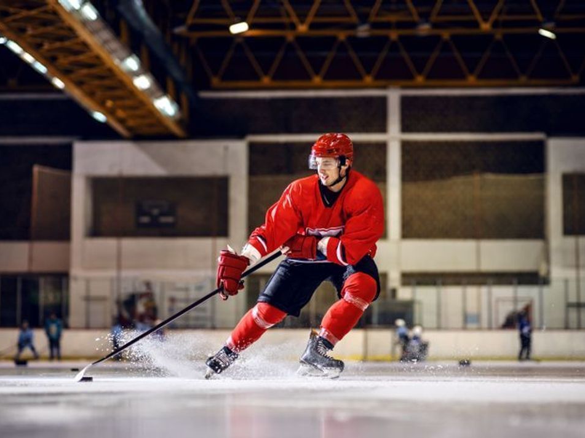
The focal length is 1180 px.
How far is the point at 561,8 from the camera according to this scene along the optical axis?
27.9 meters

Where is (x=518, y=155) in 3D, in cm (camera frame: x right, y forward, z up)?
(604, 3149, 171)

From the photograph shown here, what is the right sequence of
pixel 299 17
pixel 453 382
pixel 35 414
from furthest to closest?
1. pixel 299 17
2. pixel 453 382
3. pixel 35 414

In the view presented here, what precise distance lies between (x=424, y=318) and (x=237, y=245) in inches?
213

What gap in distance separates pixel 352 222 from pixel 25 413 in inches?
142

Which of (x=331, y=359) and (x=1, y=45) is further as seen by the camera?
(x=1, y=45)

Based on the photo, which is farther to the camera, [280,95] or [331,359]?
[280,95]

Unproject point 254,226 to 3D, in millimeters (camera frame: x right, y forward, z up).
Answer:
(-1000, 31325, -197)

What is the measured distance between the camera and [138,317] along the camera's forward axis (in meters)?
28.3

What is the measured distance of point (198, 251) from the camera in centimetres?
3123

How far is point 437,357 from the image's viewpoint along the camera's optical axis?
27.6m

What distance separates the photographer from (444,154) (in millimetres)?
31764

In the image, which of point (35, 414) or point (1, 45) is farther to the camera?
point (1, 45)

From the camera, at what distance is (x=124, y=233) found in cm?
3128

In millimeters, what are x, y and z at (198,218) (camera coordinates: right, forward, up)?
(-2490, 31289, 16)

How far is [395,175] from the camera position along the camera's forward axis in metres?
31.4

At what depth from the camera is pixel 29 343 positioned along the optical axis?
28182 mm

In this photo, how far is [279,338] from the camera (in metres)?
29.5

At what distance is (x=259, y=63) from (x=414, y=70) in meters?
4.25

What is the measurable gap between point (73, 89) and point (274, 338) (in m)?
8.35

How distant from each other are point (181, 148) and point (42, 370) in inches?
758

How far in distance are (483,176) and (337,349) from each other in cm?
576

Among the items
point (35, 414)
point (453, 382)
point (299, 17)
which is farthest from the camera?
point (299, 17)
